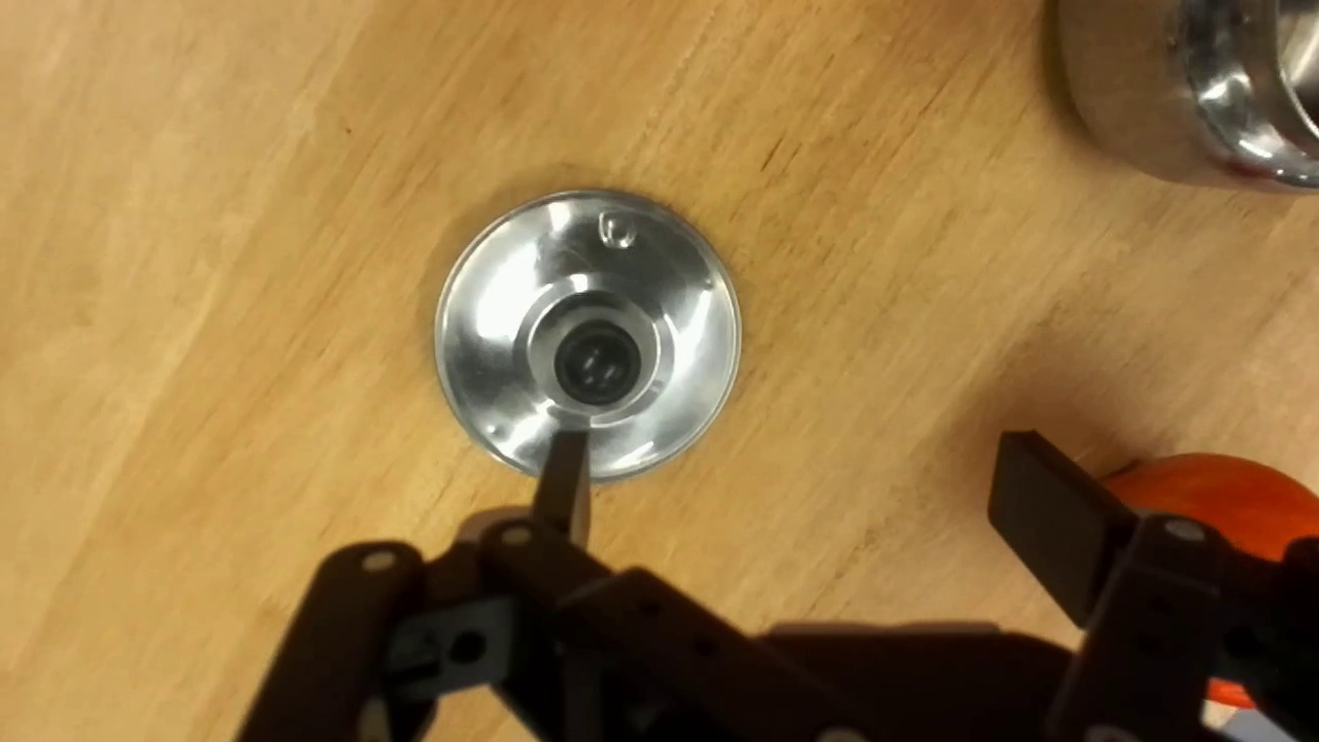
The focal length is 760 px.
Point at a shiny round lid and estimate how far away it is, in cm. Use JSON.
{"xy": [588, 323], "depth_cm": 22.2}
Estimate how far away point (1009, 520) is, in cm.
15.6
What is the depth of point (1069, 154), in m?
0.250
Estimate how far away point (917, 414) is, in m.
0.273
